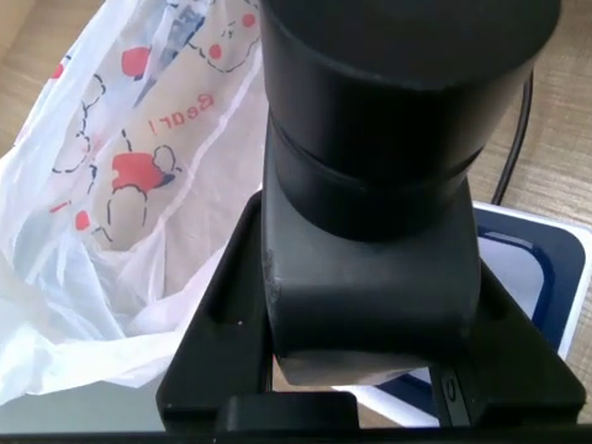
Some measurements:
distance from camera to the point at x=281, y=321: 7.3 centimetres.
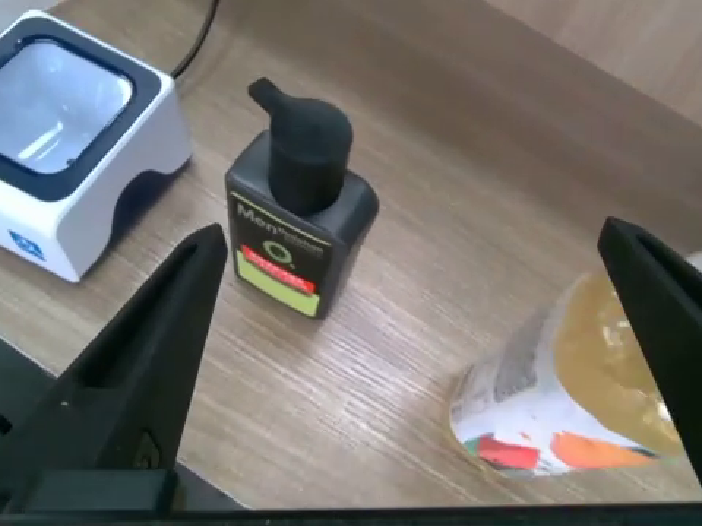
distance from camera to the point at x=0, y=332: 27.2 centimetres.
